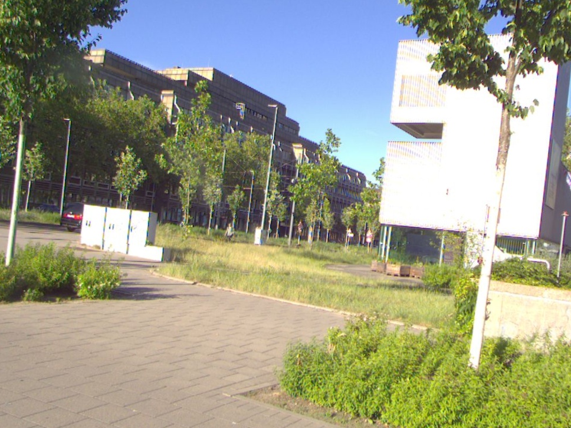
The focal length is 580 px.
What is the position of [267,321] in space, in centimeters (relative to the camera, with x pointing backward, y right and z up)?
(-835, -24, -150)

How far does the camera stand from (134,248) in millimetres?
19414

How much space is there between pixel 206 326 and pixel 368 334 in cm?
247

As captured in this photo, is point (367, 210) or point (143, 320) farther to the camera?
point (367, 210)

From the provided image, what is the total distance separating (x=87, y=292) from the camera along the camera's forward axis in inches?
343

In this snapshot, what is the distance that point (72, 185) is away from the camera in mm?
82174

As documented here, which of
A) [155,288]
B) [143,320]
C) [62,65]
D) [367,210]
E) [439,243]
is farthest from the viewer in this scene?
[367,210]

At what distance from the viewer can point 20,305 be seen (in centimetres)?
786

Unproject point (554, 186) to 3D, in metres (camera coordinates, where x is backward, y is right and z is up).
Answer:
(-32.99, 15.71, 1.53)

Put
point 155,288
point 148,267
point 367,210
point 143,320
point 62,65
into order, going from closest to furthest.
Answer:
point 143,320, point 62,65, point 155,288, point 148,267, point 367,210

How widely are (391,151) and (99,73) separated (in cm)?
2780

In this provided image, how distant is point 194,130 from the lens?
26.6 meters

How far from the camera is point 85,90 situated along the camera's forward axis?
376 inches

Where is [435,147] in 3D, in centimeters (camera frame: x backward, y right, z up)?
(-3416, 893, 380)

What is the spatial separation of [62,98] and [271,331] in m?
4.92

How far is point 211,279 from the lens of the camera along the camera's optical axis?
40.4ft

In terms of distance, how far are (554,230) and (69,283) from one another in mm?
32170

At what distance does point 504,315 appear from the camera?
8461 millimetres

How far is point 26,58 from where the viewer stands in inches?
352

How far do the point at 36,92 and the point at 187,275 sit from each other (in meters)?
4.96

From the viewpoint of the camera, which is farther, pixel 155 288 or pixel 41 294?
pixel 155 288

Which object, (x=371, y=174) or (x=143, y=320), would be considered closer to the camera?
(x=143, y=320)

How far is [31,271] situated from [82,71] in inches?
120
